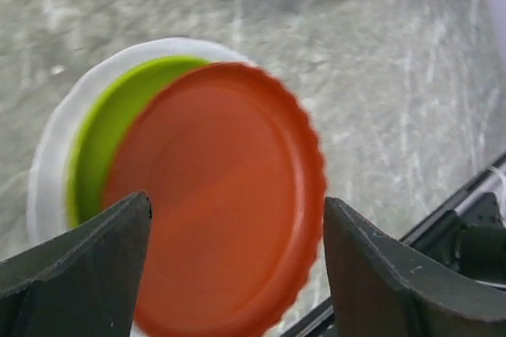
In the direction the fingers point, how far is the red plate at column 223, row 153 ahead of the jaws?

4.0 in

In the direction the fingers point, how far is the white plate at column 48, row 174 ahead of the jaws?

2.5 in

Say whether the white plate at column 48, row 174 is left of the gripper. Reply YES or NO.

YES

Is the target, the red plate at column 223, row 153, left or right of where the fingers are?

left

